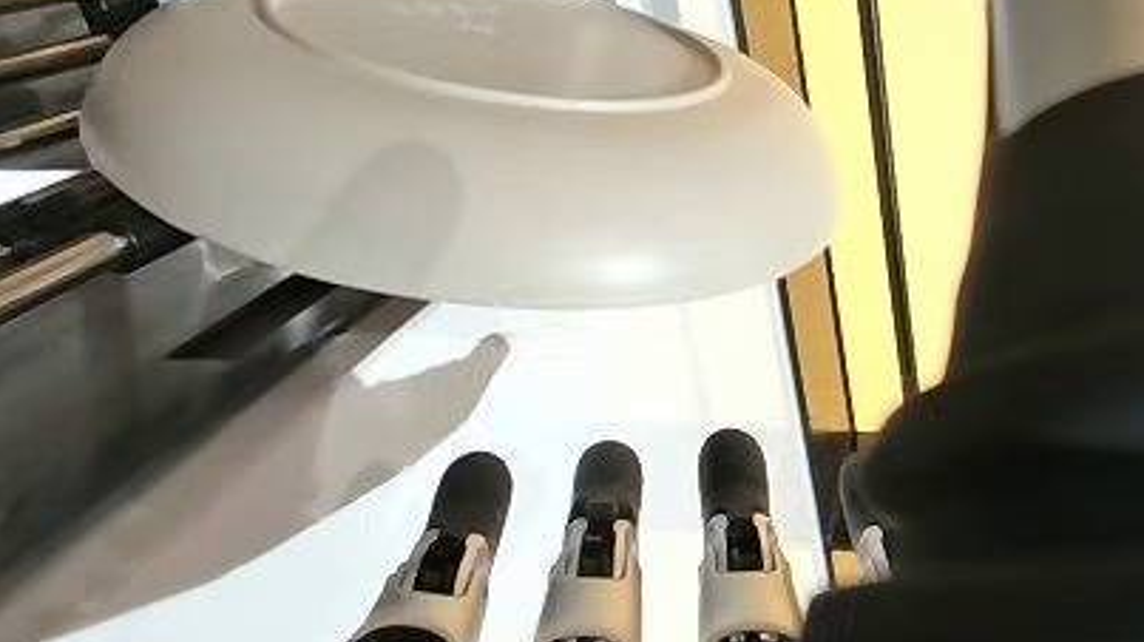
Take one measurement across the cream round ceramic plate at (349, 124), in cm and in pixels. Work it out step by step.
Actual size ≈ 16.9 cm
Edges: (88, 94), (829, 181)
Size in the image = √((829 - 88)² + (181 - 94)²) = 746 px
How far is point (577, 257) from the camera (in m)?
0.17
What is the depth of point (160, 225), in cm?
17.1
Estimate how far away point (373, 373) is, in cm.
19.0
